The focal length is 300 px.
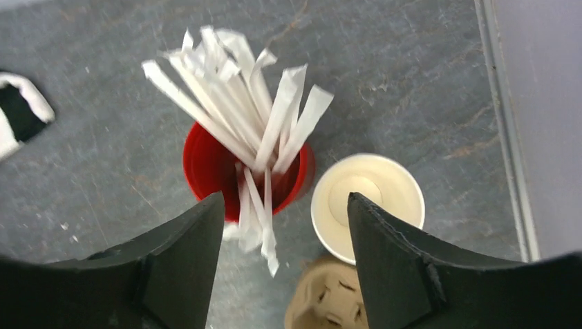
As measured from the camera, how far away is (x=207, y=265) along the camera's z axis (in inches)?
4.55

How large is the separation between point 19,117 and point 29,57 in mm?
96

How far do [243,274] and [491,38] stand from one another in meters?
0.44

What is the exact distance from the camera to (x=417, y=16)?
0.38m

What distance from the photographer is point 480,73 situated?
370 millimetres

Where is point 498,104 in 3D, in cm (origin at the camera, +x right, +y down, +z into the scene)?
(25.6, -7.5, 36.8)

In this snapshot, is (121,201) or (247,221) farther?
(121,201)

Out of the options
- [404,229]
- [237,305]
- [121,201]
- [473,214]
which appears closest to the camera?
[404,229]

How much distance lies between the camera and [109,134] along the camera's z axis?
1.411 ft

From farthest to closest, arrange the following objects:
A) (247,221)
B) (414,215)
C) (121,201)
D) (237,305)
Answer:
(121,201)
(237,305)
(414,215)
(247,221)

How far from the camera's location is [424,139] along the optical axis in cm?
37.3

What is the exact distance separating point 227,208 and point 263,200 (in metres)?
0.04

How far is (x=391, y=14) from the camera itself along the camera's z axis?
0.39m

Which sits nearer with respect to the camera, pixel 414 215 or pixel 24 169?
pixel 414 215

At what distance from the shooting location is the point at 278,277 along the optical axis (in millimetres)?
387

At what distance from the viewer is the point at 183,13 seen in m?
0.43

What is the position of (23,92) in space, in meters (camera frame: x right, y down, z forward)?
(-0.390, -0.104, 0.430)

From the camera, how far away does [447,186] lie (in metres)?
0.37

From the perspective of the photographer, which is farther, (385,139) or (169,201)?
(169,201)

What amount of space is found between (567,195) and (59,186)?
65.5 centimetres

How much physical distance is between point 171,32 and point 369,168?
35.5 cm

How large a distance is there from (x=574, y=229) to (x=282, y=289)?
338 millimetres

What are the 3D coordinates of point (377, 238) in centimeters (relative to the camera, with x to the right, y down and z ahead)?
(2.9, 2.5, 10.1)
